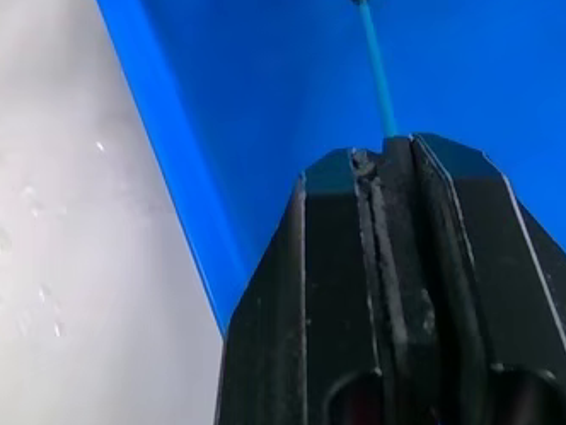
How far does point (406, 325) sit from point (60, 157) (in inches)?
8.50

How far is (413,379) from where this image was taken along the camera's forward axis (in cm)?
6.2

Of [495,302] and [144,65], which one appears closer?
[495,302]

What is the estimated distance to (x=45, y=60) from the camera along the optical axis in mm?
269

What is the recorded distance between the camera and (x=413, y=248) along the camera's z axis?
7.0 cm

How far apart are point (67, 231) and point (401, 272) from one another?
0.20 m

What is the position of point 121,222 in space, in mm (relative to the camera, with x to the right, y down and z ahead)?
(-56, 3, 244)

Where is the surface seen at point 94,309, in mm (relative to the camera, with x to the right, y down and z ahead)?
(-62, 32, 235)

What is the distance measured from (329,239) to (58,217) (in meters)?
0.20

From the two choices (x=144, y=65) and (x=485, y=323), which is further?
(x=144, y=65)

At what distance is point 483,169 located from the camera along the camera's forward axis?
7.5cm

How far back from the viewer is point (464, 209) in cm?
6.8

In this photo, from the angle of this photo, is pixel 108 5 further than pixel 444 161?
Yes

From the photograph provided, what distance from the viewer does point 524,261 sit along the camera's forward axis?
0.06m

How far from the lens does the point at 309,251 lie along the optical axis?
6.6cm

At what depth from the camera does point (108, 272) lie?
0.24 meters

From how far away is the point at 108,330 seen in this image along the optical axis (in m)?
0.23

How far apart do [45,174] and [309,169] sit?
0.20 metres

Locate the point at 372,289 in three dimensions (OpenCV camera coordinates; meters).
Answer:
(0.008, 0.007, 0.063)

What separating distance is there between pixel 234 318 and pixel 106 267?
0.18 metres
